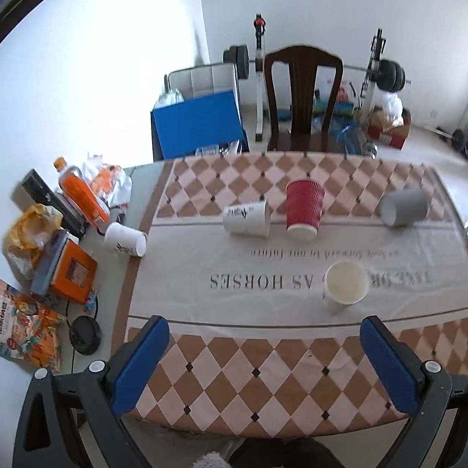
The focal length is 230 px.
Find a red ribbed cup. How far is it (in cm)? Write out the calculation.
Pixel: (304, 209)
Edges: (303, 240), (306, 178)
Span in pixels = sqrt((306 - 303)^2 + (240 - 178)^2) = 62 px
Physical span: about 13.0 cm
Distance = focal length * physical span / span in pixels = 230 * 13.0 / 62 = 48.2 cm
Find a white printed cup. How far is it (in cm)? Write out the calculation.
Pixel: (247, 219)
Edges: (245, 234), (248, 203)
Span in pixels = sqrt((248 - 245)^2 + (234 - 203)^2) = 31 px
Physical span: about 6.5 cm
Distance = focal length * physical span / span in pixels = 230 * 6.5 / 31 = 48.2 cm
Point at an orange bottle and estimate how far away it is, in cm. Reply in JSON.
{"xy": [80, 195], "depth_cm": 42.8}
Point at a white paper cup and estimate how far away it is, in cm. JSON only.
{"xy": [345, 286], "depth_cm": 35.7}
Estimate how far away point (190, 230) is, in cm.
51.9
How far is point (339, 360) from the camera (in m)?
0.367
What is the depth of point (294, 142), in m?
1.234
